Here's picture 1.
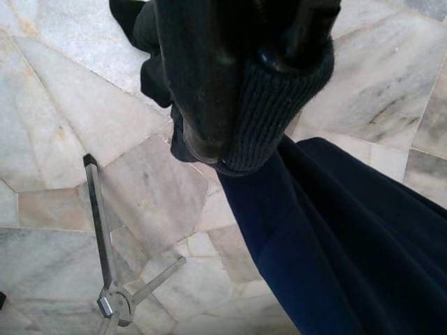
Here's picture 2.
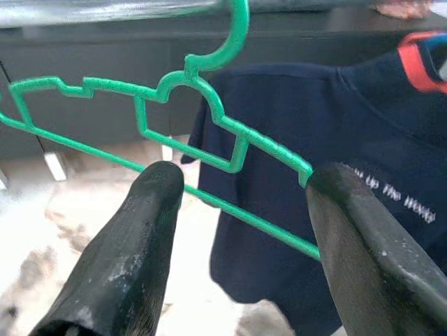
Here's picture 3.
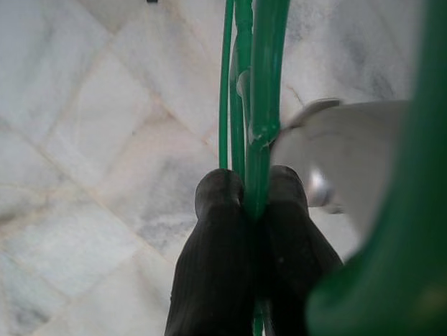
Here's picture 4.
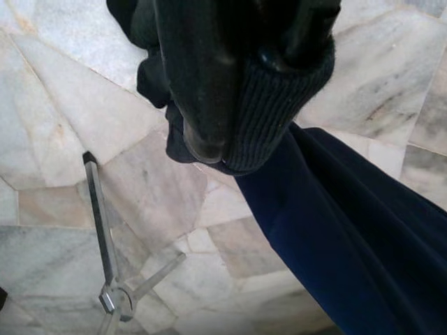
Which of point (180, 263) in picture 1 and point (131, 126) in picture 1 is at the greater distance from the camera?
Point (180, 263) in picture 1 is farther.

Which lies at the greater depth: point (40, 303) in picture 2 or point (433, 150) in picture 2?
Point (40, 303) in picture 2 is the farther one.

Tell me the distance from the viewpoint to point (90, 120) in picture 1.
26.5 inches, roughly.

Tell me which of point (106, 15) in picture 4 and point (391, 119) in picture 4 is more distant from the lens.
Looks like point (391, 119) in picture 4.

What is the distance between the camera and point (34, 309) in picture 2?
29.7 inches or so.

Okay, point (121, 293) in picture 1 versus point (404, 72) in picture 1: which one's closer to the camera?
It's point (121, 293) in picture 1.

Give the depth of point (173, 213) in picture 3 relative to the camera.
Its depth is about 24.2 inches.

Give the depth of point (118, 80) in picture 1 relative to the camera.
Close to 25.0 inches.

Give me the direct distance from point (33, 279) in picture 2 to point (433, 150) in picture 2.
Roughly 38.6 inches.

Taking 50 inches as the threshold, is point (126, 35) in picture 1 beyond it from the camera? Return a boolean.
False

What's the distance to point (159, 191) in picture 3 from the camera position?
Close to 23.8 inches.

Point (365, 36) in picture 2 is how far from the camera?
I'd estimate 35.4 inches.

